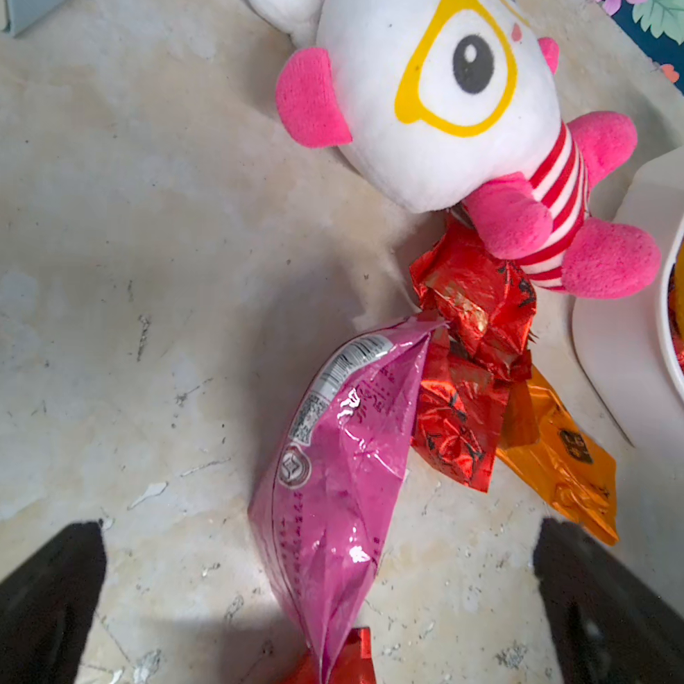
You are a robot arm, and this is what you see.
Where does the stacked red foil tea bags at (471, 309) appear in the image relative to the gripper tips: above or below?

In the image, the stacked red foil tea bags at (471, 309) is above the gripper tips.

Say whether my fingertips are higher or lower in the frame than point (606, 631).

The fingertips are higher in the frame.

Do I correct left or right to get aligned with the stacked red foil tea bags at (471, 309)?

Right, I think.

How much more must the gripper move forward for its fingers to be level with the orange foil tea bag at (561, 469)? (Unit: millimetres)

About 129 mm, forward only.

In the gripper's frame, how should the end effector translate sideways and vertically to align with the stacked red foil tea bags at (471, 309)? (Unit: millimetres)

The gripper should go 71 mm to the right and 30 mm down.

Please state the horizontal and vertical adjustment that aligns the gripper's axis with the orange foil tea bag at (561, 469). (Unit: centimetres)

The sideways and vertical offset from the gripper's axis to the orange foil tea bag at (561, 469) is 13.2 cm to the right and 12.2 cm down.

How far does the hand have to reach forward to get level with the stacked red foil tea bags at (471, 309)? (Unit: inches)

Roughly 5.5 in ahead of the tips.

